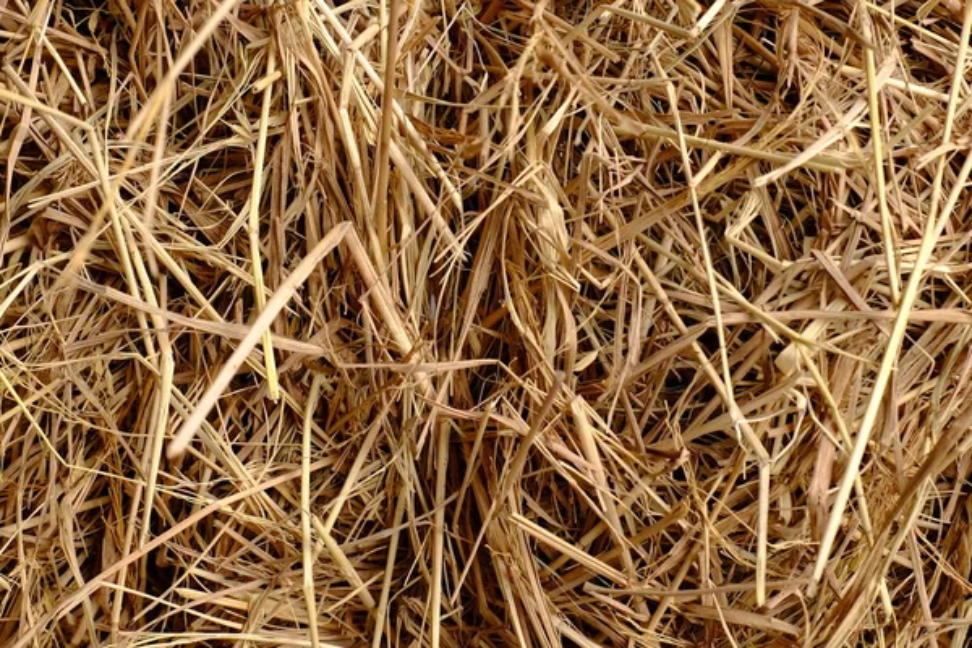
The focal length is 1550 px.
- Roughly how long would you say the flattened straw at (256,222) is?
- 15.0 centimetres
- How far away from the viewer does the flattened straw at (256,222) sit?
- 67.1 centimetres
